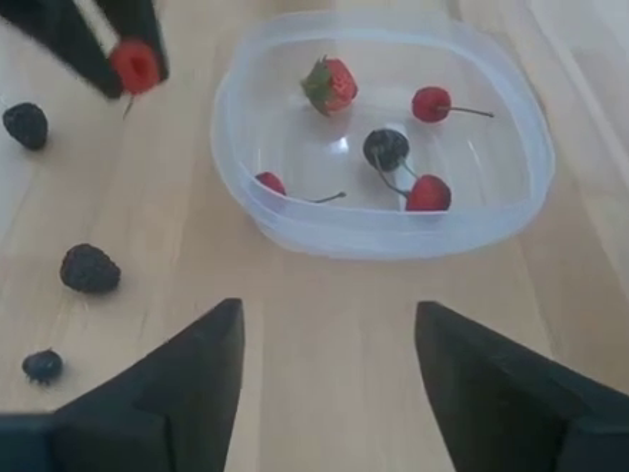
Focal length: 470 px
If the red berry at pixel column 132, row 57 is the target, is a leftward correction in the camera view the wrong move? no
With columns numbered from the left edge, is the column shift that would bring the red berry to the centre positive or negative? positive
